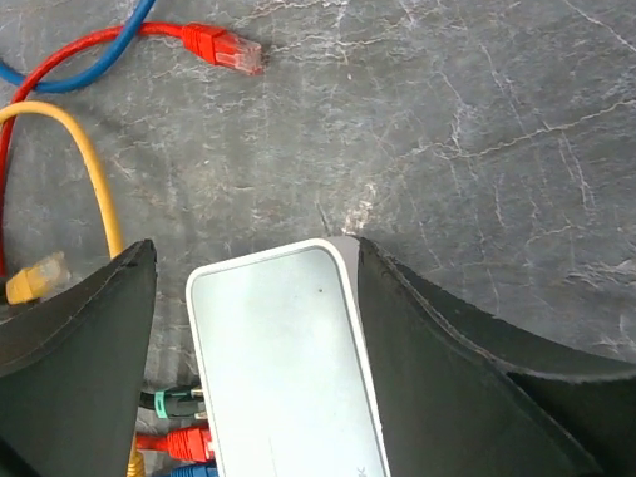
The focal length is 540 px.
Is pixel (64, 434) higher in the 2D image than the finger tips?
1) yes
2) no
2

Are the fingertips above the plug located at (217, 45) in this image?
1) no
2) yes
1

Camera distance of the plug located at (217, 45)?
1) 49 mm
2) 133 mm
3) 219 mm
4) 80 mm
3

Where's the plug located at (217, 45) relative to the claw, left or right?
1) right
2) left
2

